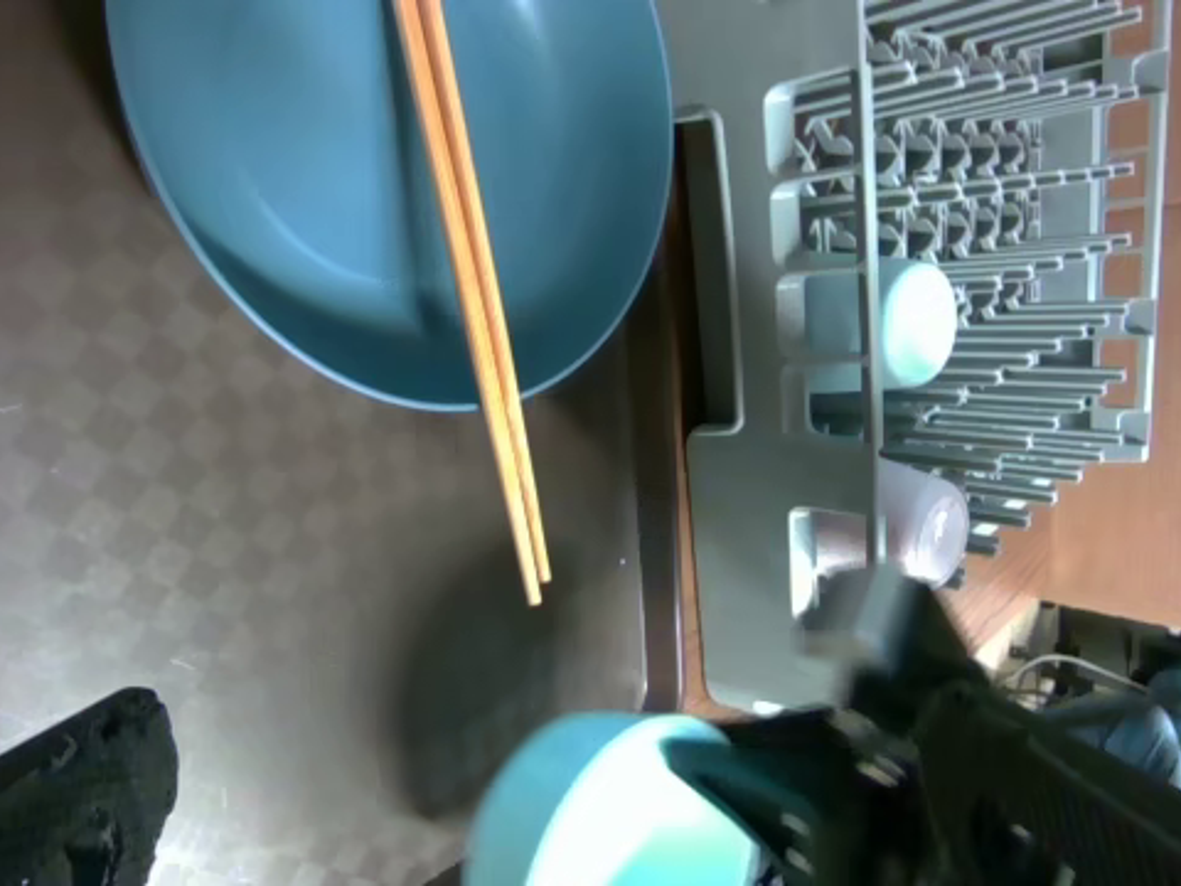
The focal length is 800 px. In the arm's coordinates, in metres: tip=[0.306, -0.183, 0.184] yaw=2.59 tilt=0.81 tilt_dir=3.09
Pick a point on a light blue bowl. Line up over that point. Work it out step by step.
Light blue bowl: pixel (264, 82)
Going straight down, the gripper lands at: (101, 507)
Gap right in the image ≈ 0.052 m
Gap up in the image ≈ 0.132 m
Image right, in the arm's axes = (cos(yaw), sin(yaw)) = (cos(2.59), sin(2.59)) = (-0.852, 0.524)
Image up, in the arm's axes = (-sin(yaw), cos(yaw)) = (-0.524, -0.852)
Move = gap right × image right + gap up × image up = 0.052 × (-0.852, 0.524) + 0.132 × (-0.524, -0.852) = (-0.113, -0.085) m
Goal = tip + move = (0.306, -0.183) + (-0.113, -0.085) = (0.193, -0.268) m
Distance to move = √((-0.113)² + (-0.085)²) = 0.141 m
Lined up to begin with (within 0.02 m)? 0.141 ≥ 0.02, so no
